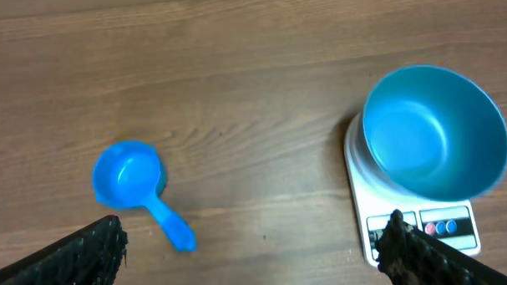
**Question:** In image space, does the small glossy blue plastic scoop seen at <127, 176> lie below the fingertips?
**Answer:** nope

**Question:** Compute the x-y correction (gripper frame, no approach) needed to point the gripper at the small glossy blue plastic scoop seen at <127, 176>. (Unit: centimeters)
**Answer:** 19 centimeters left and 15 centimeters down

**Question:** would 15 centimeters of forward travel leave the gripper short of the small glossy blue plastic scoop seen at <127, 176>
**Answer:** yep

